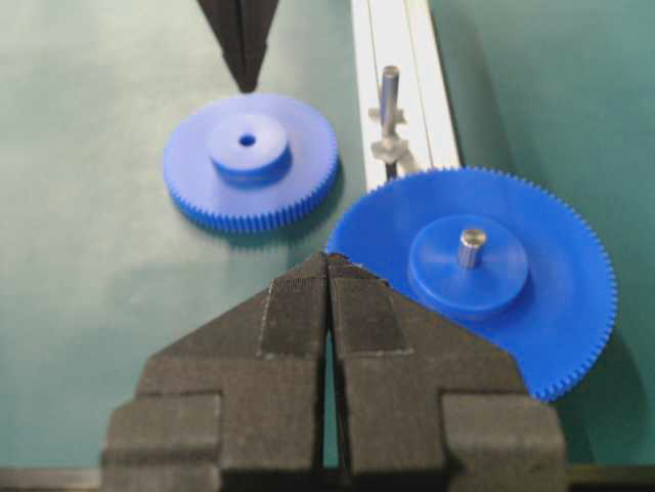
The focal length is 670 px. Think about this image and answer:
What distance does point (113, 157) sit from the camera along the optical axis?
488 millimetres

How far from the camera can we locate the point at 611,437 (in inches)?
13.69

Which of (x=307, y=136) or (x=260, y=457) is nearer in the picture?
(x=260, y=457)

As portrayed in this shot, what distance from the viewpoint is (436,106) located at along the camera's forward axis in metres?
0.494

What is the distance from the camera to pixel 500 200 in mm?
401

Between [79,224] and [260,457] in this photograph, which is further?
[79,224]

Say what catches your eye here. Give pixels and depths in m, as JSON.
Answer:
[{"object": "shaft", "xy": [389, 92], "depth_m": 0.441}, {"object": "small gear", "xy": [298, 174], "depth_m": 0.444}]

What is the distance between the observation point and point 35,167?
485mm

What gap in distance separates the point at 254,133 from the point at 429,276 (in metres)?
0.167

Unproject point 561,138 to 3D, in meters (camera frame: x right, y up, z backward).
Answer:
(0.173, 0.084, -0.482)

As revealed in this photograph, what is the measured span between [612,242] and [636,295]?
41mm

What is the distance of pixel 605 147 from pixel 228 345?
1.463 ft

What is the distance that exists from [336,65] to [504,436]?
1.627 feet

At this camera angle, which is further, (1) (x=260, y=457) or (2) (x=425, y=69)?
(2) (x=425, y=69)

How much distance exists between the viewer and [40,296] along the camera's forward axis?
0.415 meters

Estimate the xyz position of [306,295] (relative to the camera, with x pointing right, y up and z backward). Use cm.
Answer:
(-0.3, -0.7, -12.2)

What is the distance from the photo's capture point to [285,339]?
0.329 feet

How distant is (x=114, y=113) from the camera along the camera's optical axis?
518 millimetres
